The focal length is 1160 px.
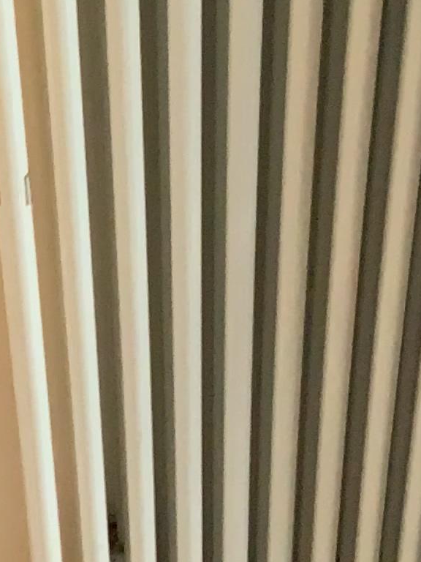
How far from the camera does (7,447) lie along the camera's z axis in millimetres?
1186

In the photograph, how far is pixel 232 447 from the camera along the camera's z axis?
110 centimetres

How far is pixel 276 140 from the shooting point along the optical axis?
3.17 ft

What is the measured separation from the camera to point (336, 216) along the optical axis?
0.98m

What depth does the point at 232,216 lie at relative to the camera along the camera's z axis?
98 centimetres

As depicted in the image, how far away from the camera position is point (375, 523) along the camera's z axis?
119cm

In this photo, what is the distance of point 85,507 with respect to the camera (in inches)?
43.0

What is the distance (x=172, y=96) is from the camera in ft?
2.90

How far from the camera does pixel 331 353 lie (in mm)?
1083
